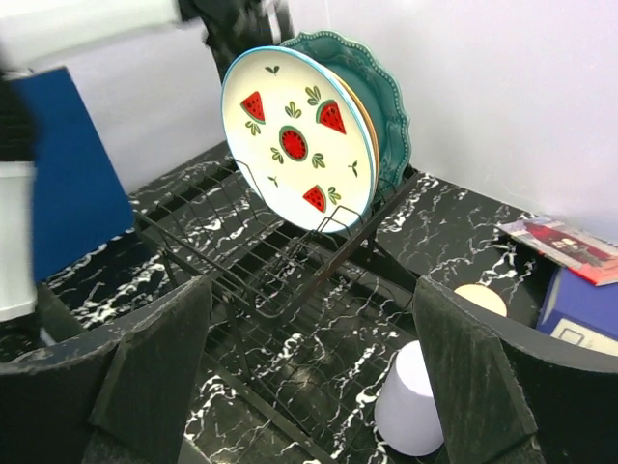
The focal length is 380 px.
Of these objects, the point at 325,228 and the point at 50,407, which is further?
the point at 325,228

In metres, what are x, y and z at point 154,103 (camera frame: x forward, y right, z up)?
(0.822, -0.348, 0.289)

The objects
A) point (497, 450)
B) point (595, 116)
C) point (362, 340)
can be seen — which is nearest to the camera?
point (497, 450)

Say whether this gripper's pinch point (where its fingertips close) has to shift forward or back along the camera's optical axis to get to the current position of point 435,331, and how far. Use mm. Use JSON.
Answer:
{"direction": "back", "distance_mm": 27}

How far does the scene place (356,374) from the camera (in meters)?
0.530

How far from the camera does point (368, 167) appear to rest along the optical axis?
357 millimetres

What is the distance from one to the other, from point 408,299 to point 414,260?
3.48 inches

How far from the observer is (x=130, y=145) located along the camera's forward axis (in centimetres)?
81.9

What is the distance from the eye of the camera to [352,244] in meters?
0.368

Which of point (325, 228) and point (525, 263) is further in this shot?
point (525, 263)

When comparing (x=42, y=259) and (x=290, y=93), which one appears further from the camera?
(x=42, y=259)

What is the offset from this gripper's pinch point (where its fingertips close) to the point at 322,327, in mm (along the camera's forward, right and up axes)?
(437, 16, -121)

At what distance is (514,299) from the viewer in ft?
2.011

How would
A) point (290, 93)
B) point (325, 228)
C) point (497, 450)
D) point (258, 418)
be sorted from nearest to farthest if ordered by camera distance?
point (497, 450) < point (290, 93) < point (325, 228) < point (258, 418)

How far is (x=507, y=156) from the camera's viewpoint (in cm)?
73.2

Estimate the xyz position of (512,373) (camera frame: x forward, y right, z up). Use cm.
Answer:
(7.4, 4.0, -2.7)

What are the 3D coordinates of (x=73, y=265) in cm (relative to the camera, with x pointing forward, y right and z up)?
(69.1, -44.1, -5.4)

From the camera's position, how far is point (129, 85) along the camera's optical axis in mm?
764

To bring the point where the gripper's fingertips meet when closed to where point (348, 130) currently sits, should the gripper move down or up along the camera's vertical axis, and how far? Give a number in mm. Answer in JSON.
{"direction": "up", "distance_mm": 116}

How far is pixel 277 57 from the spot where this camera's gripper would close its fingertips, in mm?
272

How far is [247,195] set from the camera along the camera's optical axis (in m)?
0.827

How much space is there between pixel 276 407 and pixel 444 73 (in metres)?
0.653

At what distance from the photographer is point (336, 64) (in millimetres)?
399

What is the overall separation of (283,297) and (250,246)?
0.439 feet

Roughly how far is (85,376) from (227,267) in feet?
2.031

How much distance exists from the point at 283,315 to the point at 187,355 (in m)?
0.196
